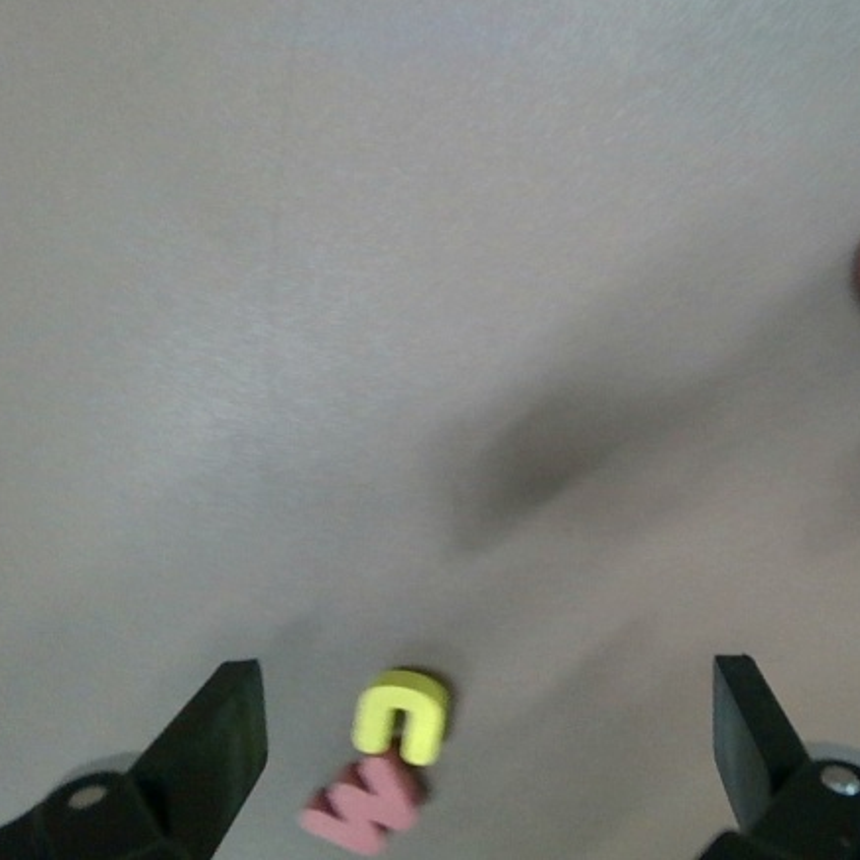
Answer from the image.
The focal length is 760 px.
Question: How would the gripper need to translate, in its own coordinates, for its tips to touch the yellow letter (centimeters)? Round it. Write numbers in words.
Answer: Left: three centimetres, down: three centimetres, forward: four centimetres

